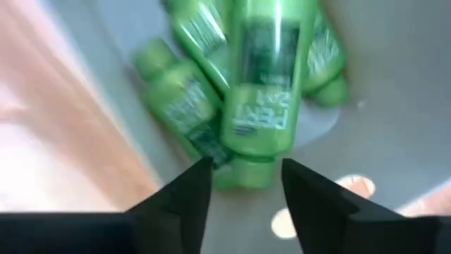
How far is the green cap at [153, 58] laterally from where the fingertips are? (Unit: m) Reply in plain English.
Should be 0.05 m left.

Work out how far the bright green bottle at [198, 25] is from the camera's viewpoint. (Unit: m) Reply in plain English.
I'd estimate 0.12 m.

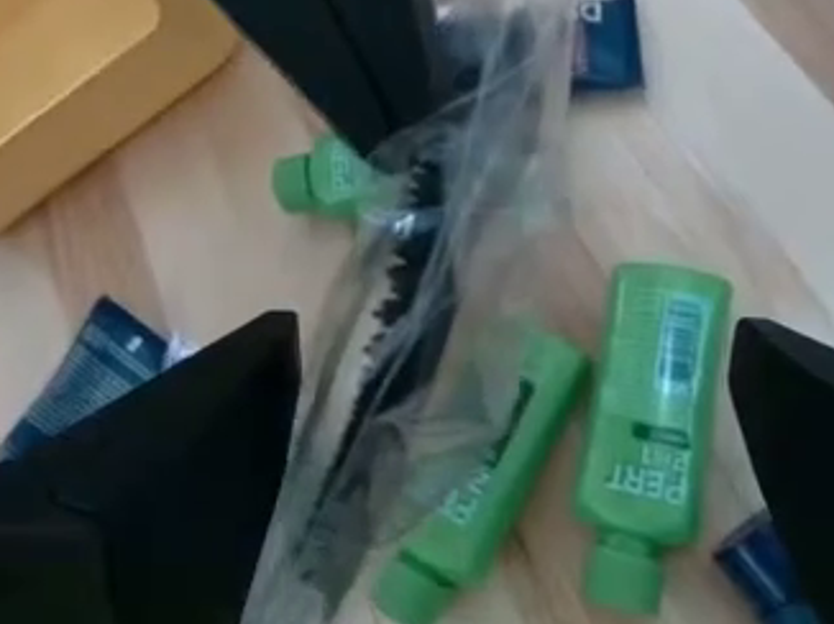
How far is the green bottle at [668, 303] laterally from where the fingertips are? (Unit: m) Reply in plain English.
Should be 0.06 m right.

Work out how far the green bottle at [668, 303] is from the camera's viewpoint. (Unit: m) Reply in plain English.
I'd estimate 0.25 m.

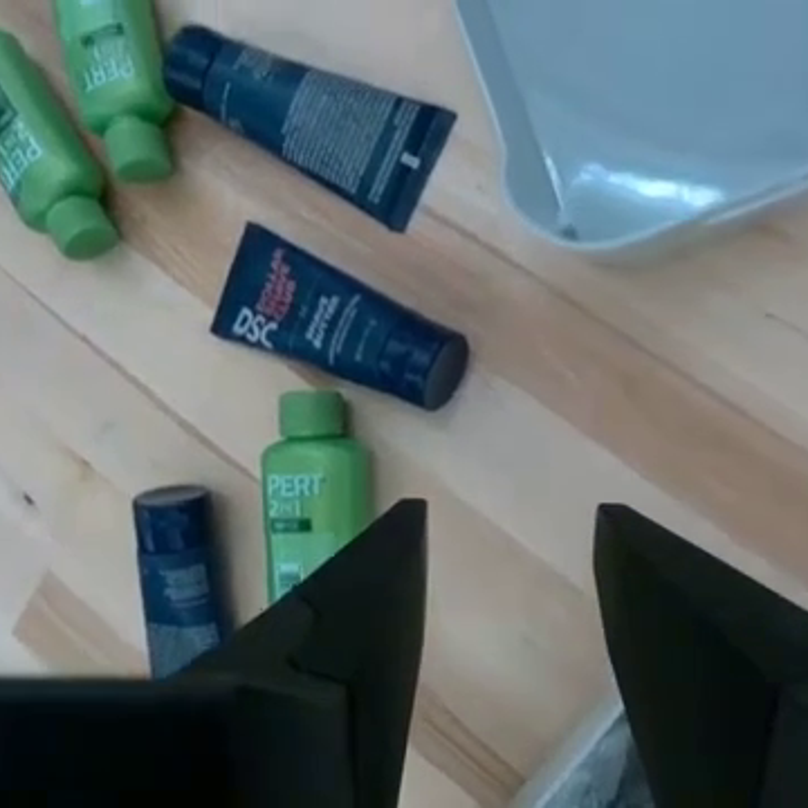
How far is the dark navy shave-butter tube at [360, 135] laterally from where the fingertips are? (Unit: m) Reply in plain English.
Should be 0.04 m left.

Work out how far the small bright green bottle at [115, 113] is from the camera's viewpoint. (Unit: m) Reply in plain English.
I'd estimate 0.28 m.

